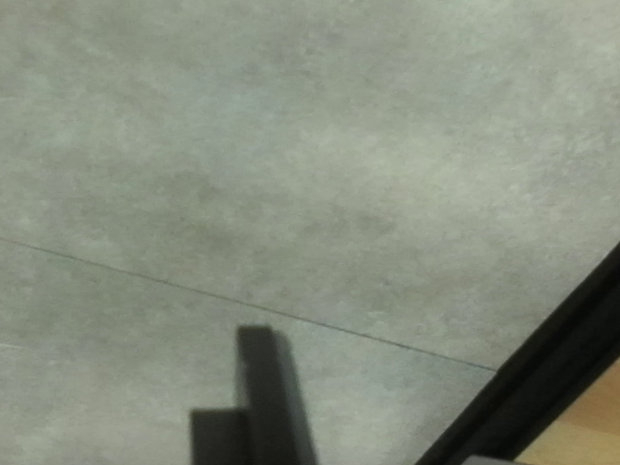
From where this photo was taken, how far away is pixel [384, 172]?
317mm
Order pixel [458, 339] and pixel [506, 144] by distance to the camera: which is closest?
pixel [506, 144]
Who's closer to the camera, pixel [98, 157] or pixel [397, 319]?
pixel [98, 157]
Estimate the distance between the camera and pixel [250, 25].
276mm
